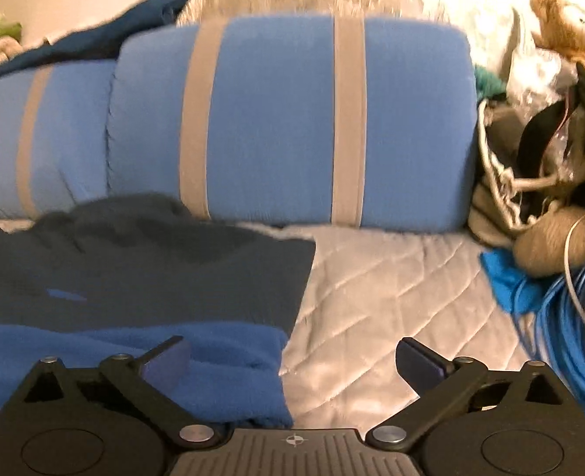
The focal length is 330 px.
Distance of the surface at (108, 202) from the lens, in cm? It's 42.8 centimeters away.
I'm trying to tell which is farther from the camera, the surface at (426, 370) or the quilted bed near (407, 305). I think the quilted bed near (407, 305).
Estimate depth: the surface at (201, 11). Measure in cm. Depth: 52.2 centimeters.
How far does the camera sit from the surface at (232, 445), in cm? 5.1 centimeters from the camera.
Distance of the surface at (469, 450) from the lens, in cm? About 4.5 centimeters.
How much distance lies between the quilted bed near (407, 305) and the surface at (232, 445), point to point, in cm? Straight line: 29.1 centimeters.
